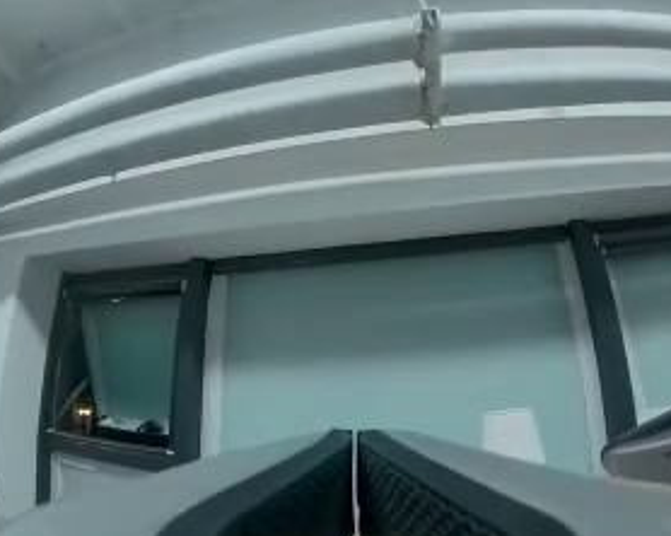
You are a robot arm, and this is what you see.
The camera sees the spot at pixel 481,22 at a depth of 78 centimeters.
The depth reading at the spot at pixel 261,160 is 131 centimeters.
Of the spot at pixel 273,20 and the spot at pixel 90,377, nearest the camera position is the spot at pixel 273,20.
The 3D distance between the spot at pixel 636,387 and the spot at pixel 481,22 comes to 141 centimeters.
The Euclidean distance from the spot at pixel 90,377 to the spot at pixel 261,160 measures 163 centimeters.
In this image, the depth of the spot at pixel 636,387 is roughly 114 centimeters.
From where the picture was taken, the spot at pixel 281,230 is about 138 centimeters away.
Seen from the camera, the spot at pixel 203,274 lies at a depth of 162 centimeters.
